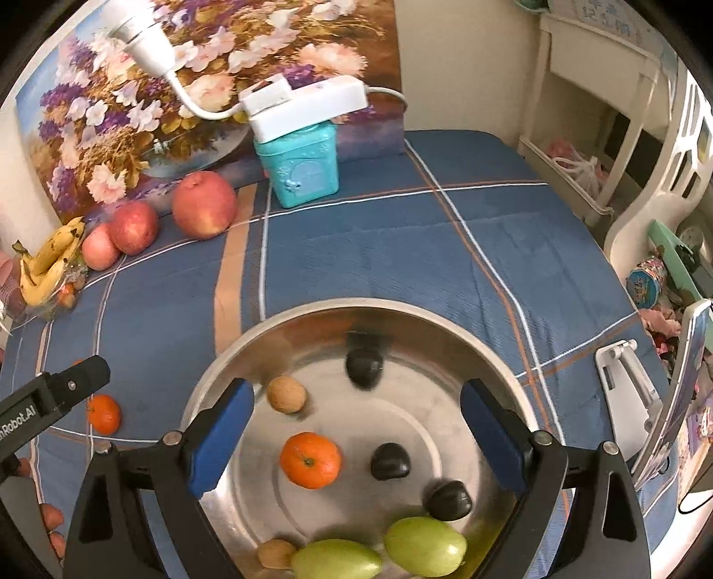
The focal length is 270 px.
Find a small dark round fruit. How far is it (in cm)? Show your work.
Pixel: (365, 362)
Edge pixels: (362, 389), (365, 348)
Apparent size = sqrt((365 - 362)**2 + (389 - 348)**2) = 41 px
True size ~ 2.8 cm
Distance from the camera = focal length * true size / apparent size = 270 * 2.8 / 41 = 18.4 cm
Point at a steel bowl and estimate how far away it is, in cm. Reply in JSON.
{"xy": [412, 409], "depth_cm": 17.4}
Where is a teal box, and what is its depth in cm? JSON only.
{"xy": [298, 161], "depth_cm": 24.1}
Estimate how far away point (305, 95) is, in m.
0.20
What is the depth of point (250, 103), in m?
0.18
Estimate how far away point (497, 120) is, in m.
0.36
